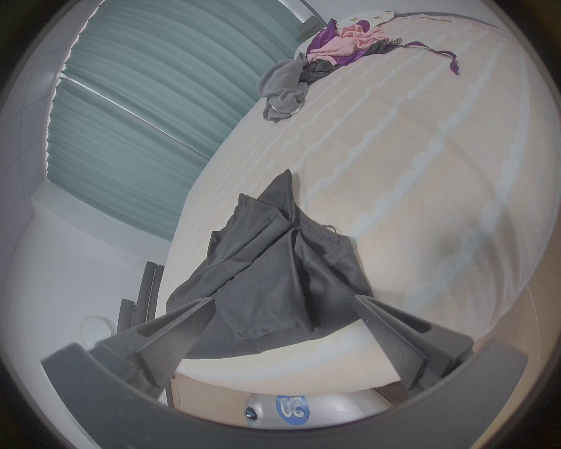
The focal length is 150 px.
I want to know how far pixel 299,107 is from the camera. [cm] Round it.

The depth is 33 centimetres.

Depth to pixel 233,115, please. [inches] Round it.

Roughly 50 inches.

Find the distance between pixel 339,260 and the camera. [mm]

It's about 126 millimetres away.

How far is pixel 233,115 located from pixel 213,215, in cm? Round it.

roughly 135 centimetres

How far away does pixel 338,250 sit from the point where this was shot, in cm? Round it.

13 centimetres, roughly.

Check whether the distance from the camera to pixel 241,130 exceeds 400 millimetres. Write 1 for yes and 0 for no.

1

